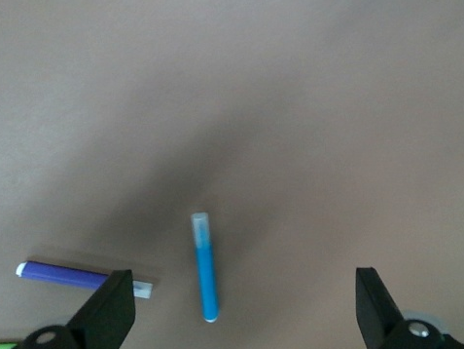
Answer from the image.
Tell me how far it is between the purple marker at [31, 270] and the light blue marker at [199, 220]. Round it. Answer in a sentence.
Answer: The direct distance between the purple marker at [31, 270] and the light blue marker at [199, 220] works out to 18 centimetres.
